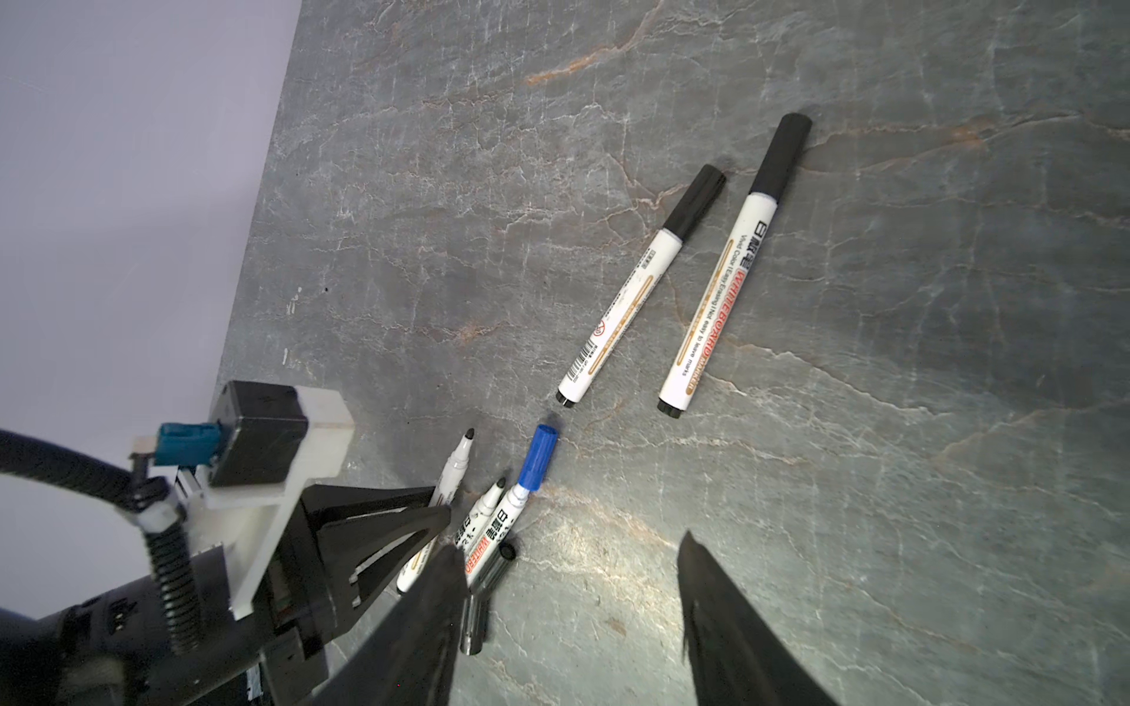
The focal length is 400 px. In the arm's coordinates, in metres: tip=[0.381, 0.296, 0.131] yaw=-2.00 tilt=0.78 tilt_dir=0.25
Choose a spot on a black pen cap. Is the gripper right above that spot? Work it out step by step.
Black pen cap: pixel (704, 189)
Spot straight below the gripper: (694, 475)
Error right in the picture ≈ 0.013 m
Error up in the picture ≈ 0.128 m
Picture right, in the arm's axes = (cos(yaw), sin(yaw)) = (cos(-2.00), sin(-2.00)) = (-0.416, -0.909)
Picture up, in the arm's axes = (-sin(yaw), cos(yaw)) = (0.909, -0.416)
Move = error right × picture right + error up × picture up = 0.013 × (-0.416, -0.909) + 0.128 × (0.909, -0.416) = (0.111, -0.065) m
New position = tip + move = (0.381, 0.296) + (0.111, -0.065) = (0.492, 0.231) m
Length of the move = √(0.111² + (-0.065)²) = 0.129 m
Lined up (within 0.02 m)? 0.129 ≥ 0.02, so no
